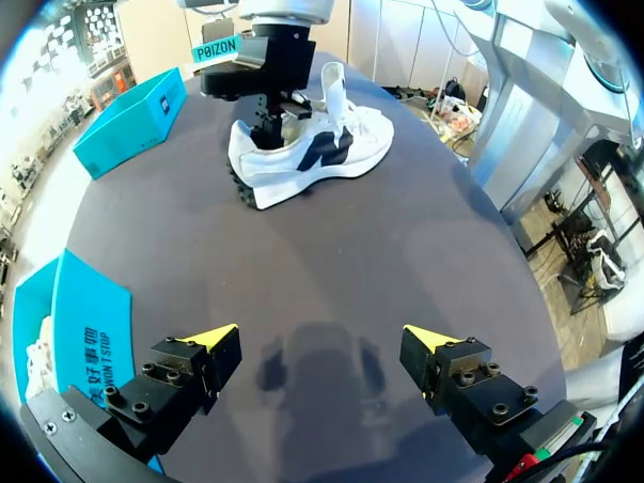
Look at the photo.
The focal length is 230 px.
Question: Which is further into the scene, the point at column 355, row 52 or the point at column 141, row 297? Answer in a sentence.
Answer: Of the point at column 355, row 52 and the point at column 141, row 297, the camera is farther from the point at column 355, row 52.

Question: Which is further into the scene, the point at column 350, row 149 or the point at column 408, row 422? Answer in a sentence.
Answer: Of the point at column 350, row 149 and the point at column 408, row 422, the camera is farther from the point at column 350, row 149.

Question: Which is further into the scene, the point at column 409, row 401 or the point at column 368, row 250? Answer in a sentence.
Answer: Of the point at column 409, row 401 and the point at column 368, row 250, the camera is farther from the point at column 368, row 250.

